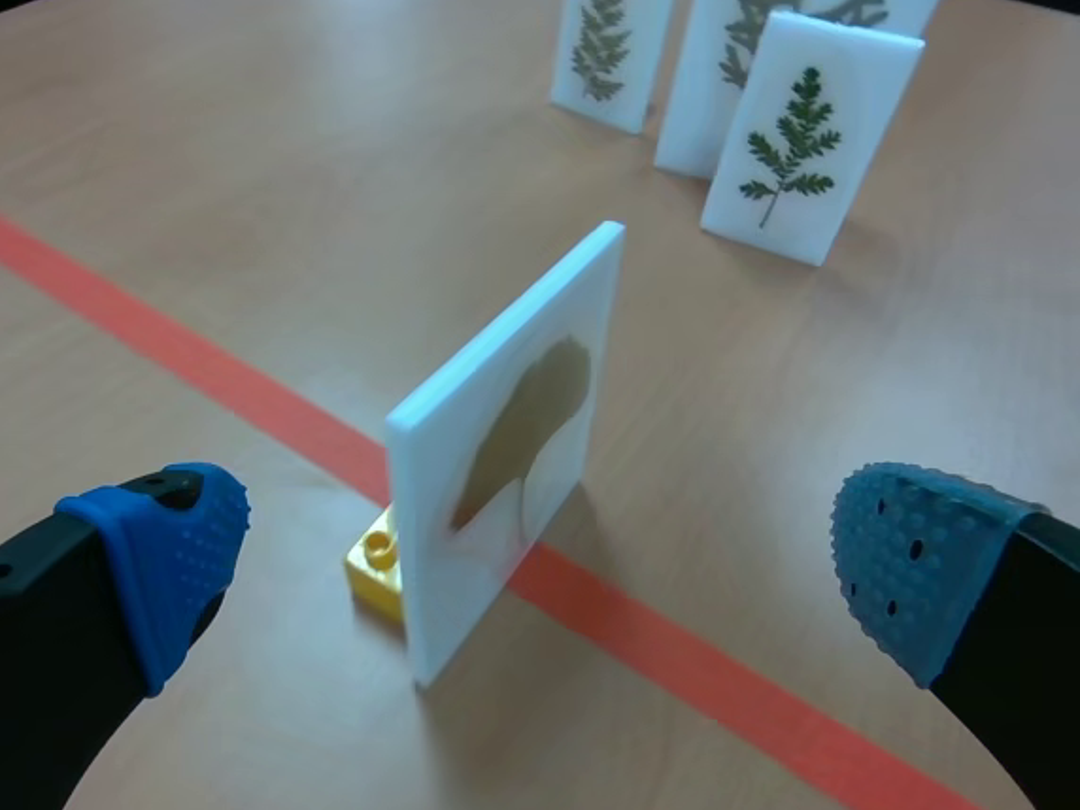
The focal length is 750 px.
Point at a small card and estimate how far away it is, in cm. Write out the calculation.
Location: (826, 87)
Edge pixels: (738, 109), (872, 156)
Size in the image = sqrt((872 - 738)^2 + (156 - 109)^2) = 142 px
Real size: about 5.5 cm
Distance = focal length * real size / size in the image = 750 * 5.5 / 142 = 29.0 cm
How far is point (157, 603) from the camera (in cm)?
9.3
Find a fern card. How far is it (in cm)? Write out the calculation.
Location: (612, 33)
Edge pixels: (559, 43), (657, 65)
Size in the image = sqrt((657 - 559)^2 + (65 - 43)^2) = 100 px
Real size: about 5.3 cm
Distance = focal length * real size / size in the image = 750 * 5.3 / 100 = 39.8 cm
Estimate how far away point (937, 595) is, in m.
0.090
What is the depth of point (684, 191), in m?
0.359
